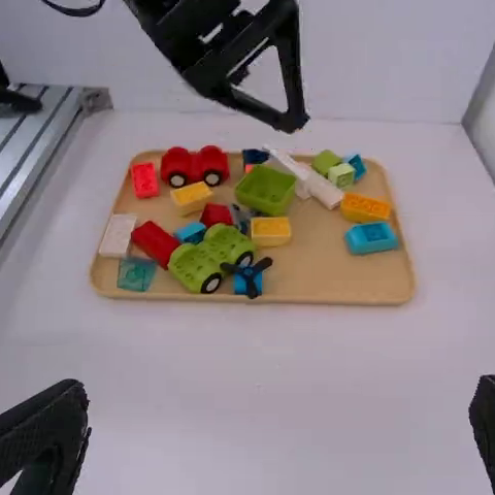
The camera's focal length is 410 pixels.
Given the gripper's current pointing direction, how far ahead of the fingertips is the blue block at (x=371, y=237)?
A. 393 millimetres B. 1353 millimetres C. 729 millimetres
A
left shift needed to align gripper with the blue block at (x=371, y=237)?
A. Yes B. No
B
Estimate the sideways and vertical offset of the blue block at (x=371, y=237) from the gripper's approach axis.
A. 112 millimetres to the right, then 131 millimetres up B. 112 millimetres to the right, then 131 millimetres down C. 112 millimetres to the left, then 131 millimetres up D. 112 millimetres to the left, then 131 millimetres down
B
